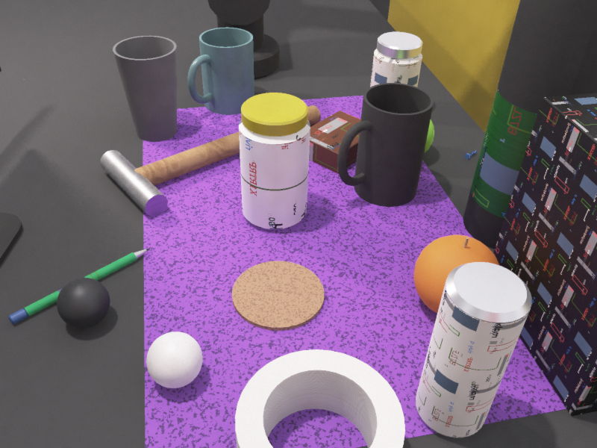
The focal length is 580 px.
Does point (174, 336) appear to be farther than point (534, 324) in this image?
No

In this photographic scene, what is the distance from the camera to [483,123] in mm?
1250

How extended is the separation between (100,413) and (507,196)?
407mm

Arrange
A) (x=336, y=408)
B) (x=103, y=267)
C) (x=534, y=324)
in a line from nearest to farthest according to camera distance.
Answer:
(x=336, y=408)
(x=534, y=324)
(x=103, y=267)

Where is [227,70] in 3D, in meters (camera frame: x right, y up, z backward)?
(-0.094, 0.201, -0.763)

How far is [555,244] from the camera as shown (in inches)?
17.36

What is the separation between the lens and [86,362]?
475 mm

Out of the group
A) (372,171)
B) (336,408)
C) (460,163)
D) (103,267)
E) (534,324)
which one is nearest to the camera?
(336,408)

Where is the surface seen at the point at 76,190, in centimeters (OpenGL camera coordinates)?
(-25.2, 3.8, -65.9)

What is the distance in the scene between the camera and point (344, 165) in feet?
2.00

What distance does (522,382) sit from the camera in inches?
18.52

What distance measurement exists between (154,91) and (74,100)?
7.75 inches

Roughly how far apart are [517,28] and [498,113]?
0.08 m

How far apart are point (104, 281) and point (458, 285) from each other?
1.106ft

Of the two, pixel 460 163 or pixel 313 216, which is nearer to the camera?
pixel 313 216

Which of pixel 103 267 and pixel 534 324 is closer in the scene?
pixel 534 324

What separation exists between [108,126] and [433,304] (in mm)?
499

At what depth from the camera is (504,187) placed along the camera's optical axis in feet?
1.82

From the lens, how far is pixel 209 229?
0.61 m

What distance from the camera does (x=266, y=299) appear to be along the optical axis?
528 mm

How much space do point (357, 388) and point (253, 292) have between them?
160mm

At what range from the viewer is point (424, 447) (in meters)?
0.42

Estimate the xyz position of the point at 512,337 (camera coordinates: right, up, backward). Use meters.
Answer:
(0.132, -0.070, -0.360)
